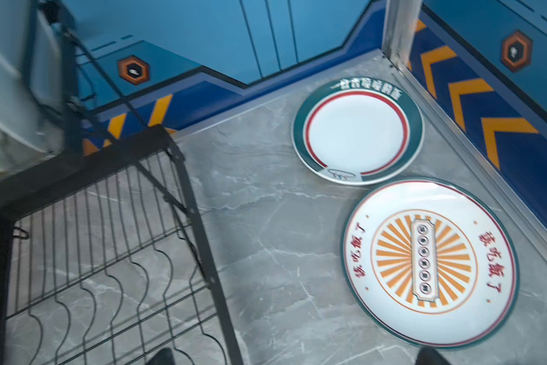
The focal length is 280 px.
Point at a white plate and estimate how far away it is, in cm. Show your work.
Pixel: (463, 263)
Endpoints: (358, 299), (502, 227)
Size in pixels = √((502 − 358)² + (299 − 227)²) = 161 px
Physical size ≈ 19.7 cm
Depth = focal length × physical size / size in pixels = 280 × 19.7 / 161 = 34.3 cm
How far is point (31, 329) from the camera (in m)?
0.390
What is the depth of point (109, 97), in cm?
45.5
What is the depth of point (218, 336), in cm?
35.5
